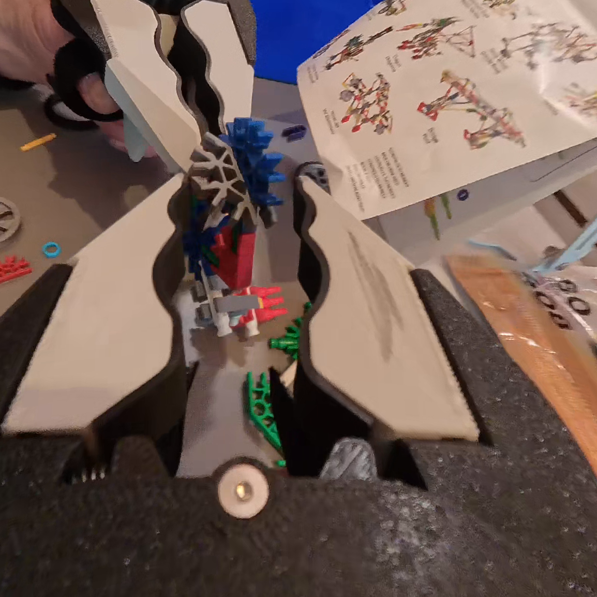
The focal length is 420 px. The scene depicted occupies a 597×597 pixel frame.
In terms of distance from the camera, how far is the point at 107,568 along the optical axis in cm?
4.9

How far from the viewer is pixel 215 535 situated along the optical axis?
5.2 centimetres

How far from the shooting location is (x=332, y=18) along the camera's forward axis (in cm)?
33.5

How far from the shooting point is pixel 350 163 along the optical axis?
0.21 metres

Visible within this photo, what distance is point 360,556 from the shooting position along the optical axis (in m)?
0.05

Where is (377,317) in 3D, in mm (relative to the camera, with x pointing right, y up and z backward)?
(14, -2, -86)

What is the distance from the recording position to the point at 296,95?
15.37 inches

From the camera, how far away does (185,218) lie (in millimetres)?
118

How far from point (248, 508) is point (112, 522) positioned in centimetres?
1.6

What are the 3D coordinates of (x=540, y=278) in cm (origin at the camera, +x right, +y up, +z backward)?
(18.4, 2.3, -35.4)

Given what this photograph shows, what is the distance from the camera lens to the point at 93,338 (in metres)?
0.07

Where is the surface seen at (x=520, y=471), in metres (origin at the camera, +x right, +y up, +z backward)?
(0.029, -0.022, -0.067)

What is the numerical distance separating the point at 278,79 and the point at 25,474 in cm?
41.4

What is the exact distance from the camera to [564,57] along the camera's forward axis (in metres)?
0.19
